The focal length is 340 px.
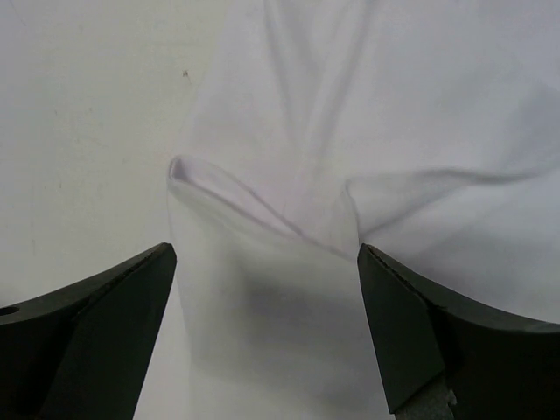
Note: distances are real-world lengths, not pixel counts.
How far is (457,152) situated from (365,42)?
81mm

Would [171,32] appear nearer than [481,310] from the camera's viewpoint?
No

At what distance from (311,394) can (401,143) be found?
0.517 ft

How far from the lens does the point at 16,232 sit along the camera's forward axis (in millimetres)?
291

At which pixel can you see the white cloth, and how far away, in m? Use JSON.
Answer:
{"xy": [367, 131], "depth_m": 0.195}

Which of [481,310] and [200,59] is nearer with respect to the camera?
[481,310]

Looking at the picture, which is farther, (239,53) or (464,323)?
(239,53)

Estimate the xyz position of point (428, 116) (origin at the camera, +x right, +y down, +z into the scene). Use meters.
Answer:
(0.080, -0.053, 0.184)

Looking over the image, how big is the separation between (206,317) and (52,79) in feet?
0.750

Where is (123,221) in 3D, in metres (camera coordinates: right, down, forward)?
(-0.116, 0.005, 0.252)

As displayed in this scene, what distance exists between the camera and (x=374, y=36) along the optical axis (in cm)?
19.3

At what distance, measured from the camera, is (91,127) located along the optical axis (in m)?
0.262

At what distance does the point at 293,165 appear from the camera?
20.9cm

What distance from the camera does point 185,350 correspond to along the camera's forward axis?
0.236m

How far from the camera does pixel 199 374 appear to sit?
233mm

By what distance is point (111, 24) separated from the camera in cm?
25.4

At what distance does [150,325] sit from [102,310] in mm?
37

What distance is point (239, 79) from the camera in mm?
220
